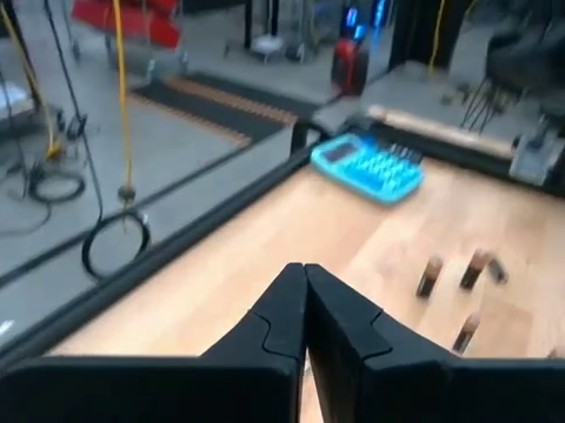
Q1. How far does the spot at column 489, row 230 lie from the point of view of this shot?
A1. 51.4 centimeters

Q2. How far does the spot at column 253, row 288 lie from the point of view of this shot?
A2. 40.1 centimeters

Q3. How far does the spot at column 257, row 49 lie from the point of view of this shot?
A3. 421.2 centimeters

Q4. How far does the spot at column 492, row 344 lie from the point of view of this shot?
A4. 36.3 centimeters

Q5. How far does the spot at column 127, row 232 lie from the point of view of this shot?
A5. 168.8 centimeters

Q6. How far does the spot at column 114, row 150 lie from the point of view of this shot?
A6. 236.2 centimeters

